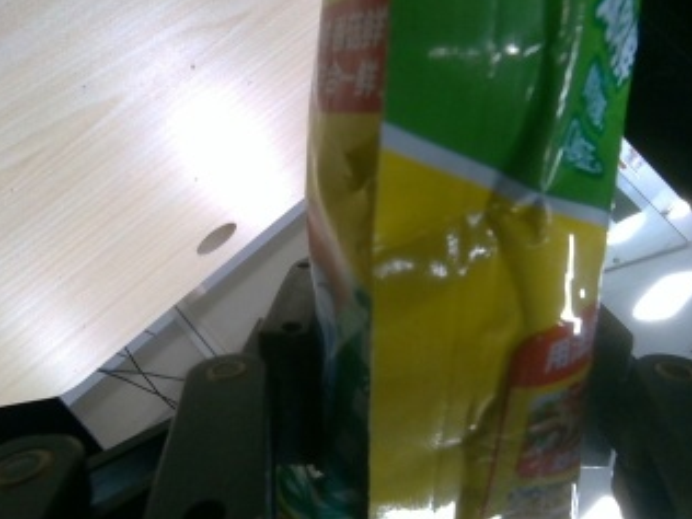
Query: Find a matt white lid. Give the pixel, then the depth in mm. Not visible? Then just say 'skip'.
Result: skip
Query: What's the distance to the pouch seen at <463, 268> from the camera position? Not visible? Then just say 'skip'.
Result: 60 millimetres
